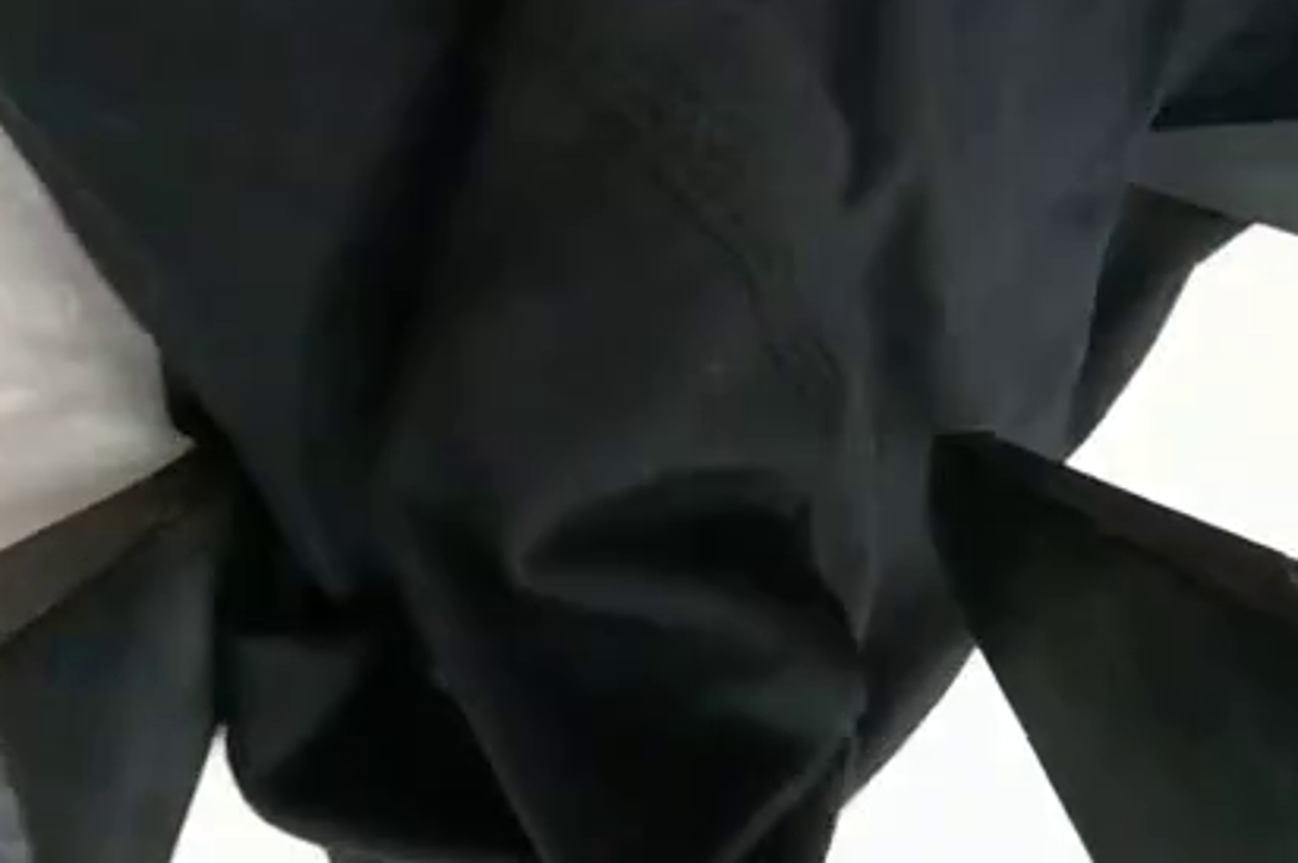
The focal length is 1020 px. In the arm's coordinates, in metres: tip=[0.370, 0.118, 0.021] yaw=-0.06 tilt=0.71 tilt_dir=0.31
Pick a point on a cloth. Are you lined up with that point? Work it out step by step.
Cloth: pixel (556, 518)
Where the gripper would land if lowered straight down: (582, 481)
Error right in the image ≈ -0.003 m
Error up in the image ≈ -0.004 m
Image right, in the arm's axes = (cos(yaw), sin(yaw)) = (cos(-0.06), sin(-0.06)) = (0.998, -0.060)
Image up, in the arm's axes = (-sin(yaw), cos(yaw)) = (0.060, 0.998)
Move = error right × image right + error up × image up = -0.003 × (0.998, -0.060) + (-0.004) × (0.060, 0.998) = (-0.003, -0.004) m
New position = tip + move = (0.370, 0.118) + (-0.003, -0.004) = (0.367, 0.114) m
Distance to move = √((-0.003)² + (-0.004)²) = 0.005 m
Lined up (within 0.02 m)? 0.005 < 0.02, so yes
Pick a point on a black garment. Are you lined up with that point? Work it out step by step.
Black garment: pixel (524, 644)
Where the gripper would land if lowered straight down: (582, 481)
Error right in the image ≈ -0.005 m
Error up in the image ≈ -0.019 m
Image right, in the arm's axes = (cos(yaw), sin(yaw)) = (cos(-0.06), sin(-0.06)) = (0.998, -0.060)
Image up, in the arm's axes = (-sin(yaw), cos(yaw)) = (0.060, 0.998)
Move = error right × image right + error up × image up = -0.005 × (0.998, -0.060) + (-0.019) × (0.060, 0.998) = (-0.006, -0.019) m
New position = tip + move = (0.370, 0.118) + (-0.006, -0.019) = (0.364, 0.099) m
Distance to move = √((-0.006)² + (-0.019)²) = 0.01992 m
Lined up (within 0.02 m)? 0.01992 < 0.02, so yes
